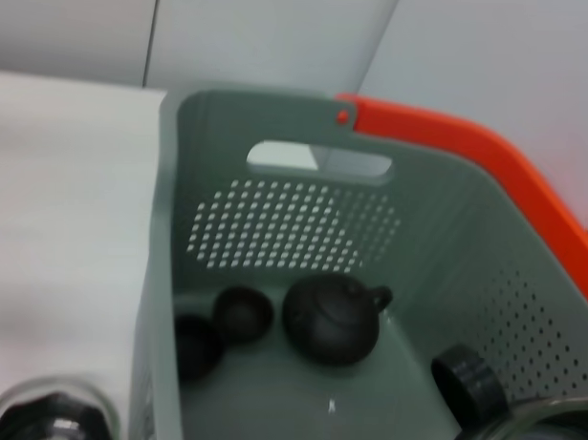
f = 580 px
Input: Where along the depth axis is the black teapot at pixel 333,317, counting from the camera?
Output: 44 centimeters
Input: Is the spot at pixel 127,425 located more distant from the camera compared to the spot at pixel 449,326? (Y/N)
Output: N
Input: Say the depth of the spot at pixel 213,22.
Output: 63 centimeters
